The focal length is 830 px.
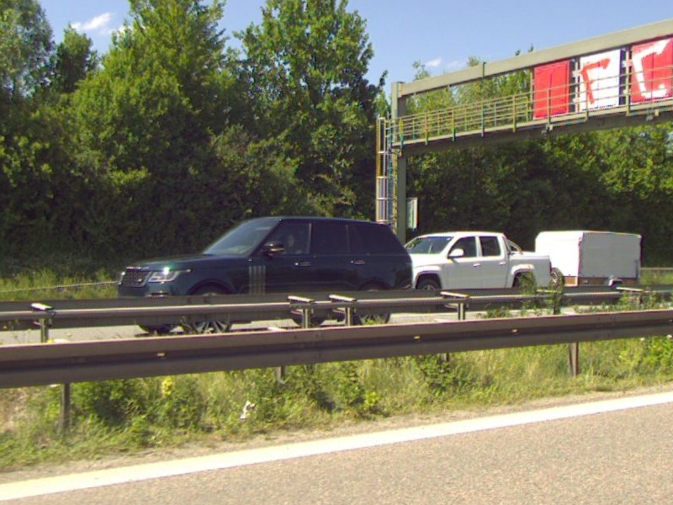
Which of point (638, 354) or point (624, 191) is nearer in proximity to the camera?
point (638, 354)

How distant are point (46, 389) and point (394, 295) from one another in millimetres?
5549

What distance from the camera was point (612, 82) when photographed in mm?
27832

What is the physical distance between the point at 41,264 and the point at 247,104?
1270cm

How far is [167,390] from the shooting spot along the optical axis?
719 centimetres

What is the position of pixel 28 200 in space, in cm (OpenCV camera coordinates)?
(-1129, -182, 2929)

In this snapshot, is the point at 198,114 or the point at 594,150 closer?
the point at 198,114

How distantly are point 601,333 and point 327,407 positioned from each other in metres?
5.17

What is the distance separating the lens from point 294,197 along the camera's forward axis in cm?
3400

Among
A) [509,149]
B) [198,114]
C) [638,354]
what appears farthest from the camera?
[509,149]

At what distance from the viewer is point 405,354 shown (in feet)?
28.7

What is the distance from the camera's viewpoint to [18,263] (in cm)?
2753

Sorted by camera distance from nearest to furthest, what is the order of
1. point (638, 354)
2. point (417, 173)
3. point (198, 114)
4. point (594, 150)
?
point (638, 354), point (198, 114), point (417, 173), point (594, 150)

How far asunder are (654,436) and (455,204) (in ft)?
111

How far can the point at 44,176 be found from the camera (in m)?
28.6

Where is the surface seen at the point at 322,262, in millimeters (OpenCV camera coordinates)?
(-245, 141, 12723)

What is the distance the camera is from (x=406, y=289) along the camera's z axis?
1142 centimetres

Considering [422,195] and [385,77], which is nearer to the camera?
[385,77]

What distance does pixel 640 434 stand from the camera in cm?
660

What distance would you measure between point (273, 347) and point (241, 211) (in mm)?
26942

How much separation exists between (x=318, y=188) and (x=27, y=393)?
3006cm

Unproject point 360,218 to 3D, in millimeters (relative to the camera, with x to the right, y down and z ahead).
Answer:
(959, -1418, 36183)

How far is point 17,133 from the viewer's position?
91.1 feet
